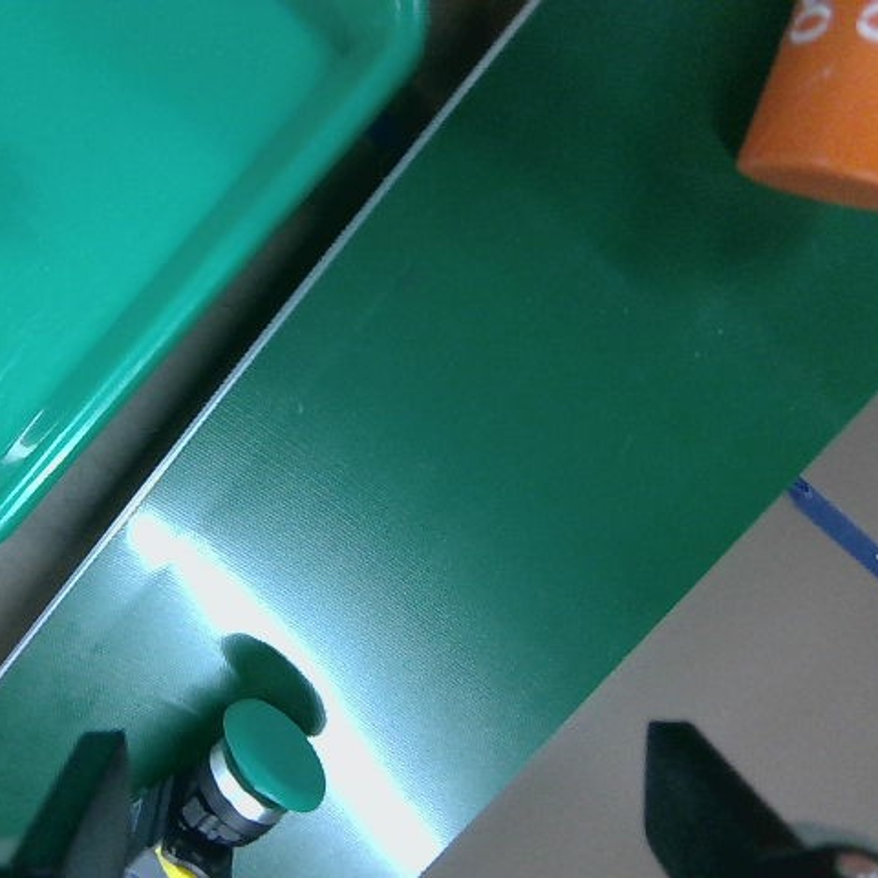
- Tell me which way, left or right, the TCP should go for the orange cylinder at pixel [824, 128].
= right
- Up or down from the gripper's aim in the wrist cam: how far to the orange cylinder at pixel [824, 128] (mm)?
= up 123
